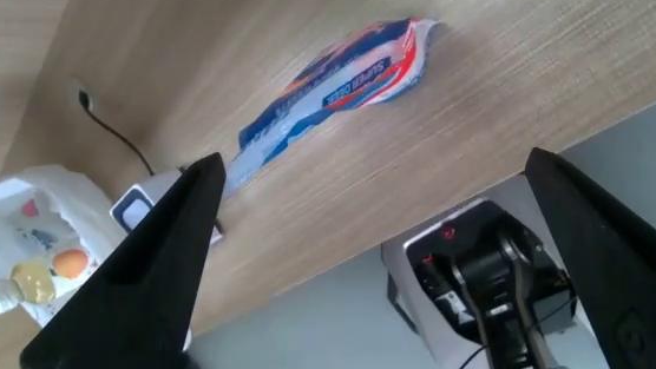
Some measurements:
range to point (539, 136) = 0.29 metres
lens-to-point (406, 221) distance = 0.37 metres
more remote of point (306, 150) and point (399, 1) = Point (306, 150)
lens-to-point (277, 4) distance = 0.36 metres
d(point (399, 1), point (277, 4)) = 0.12 metres
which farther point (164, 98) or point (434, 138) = Point (164, 98)
